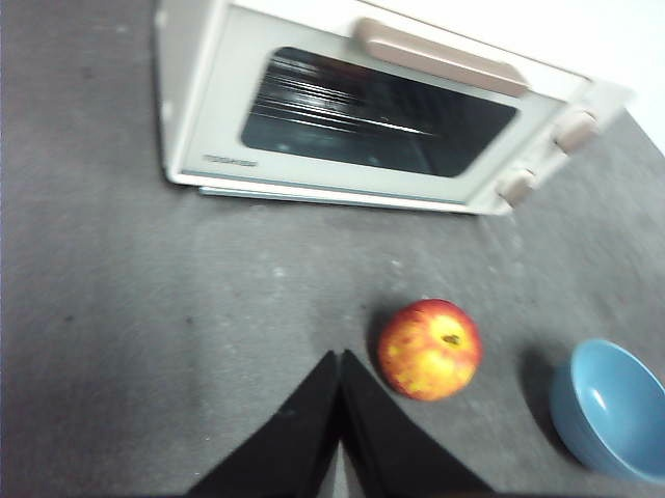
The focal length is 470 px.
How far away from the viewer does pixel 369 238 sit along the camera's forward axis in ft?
1.521

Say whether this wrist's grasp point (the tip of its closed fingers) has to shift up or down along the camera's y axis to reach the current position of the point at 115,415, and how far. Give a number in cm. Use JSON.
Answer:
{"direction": "down", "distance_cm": 6.9}

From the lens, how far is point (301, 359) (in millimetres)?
356

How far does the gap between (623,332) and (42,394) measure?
1.903ft

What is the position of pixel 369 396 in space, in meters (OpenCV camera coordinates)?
(0.006, 0.029, 0.093)

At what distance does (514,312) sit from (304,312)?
239 millimetres

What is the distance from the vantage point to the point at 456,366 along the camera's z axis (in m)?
0.339

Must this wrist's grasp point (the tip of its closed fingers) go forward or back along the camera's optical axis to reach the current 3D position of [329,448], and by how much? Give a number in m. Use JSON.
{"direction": "back", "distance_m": 0.023}

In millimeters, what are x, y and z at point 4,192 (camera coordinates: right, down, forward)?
(-234, -40, 330)

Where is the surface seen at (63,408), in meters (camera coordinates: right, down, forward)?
(-0.159, 0.092, 0.273)

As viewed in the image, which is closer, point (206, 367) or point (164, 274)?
point (206, 367)

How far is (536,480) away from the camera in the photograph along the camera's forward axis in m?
0.387

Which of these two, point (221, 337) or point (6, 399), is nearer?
point (6, 399)

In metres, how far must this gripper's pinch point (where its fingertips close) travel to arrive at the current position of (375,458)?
0.051

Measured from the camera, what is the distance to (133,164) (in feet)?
1.282

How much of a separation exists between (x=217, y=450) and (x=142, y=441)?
45mm

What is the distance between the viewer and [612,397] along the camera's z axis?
453mm

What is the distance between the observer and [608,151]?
867mm

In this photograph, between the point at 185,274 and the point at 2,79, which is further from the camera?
the point at 2,79

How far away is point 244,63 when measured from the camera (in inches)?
11.53

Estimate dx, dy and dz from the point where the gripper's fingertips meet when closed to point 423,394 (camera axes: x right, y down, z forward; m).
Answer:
(0.060, 0.077, 0.225)

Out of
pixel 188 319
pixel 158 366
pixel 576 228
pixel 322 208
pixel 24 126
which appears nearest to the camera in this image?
pixel 158 366

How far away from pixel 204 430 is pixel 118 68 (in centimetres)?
34.3

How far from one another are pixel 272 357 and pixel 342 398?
0.251 m

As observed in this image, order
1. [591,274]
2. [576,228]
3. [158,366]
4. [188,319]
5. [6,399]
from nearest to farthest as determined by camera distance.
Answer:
[6,399], [158,366], [188,319], [591,274], [576,228]

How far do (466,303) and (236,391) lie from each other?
0.818 ft

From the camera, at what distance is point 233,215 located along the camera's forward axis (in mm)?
406
